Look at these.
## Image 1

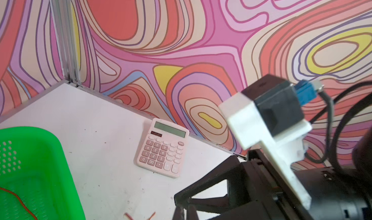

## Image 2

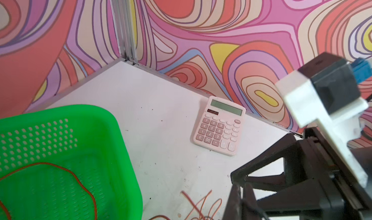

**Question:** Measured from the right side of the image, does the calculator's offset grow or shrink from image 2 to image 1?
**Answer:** grow

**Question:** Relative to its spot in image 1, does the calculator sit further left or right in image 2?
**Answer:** right

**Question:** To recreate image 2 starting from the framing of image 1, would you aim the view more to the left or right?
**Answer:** left

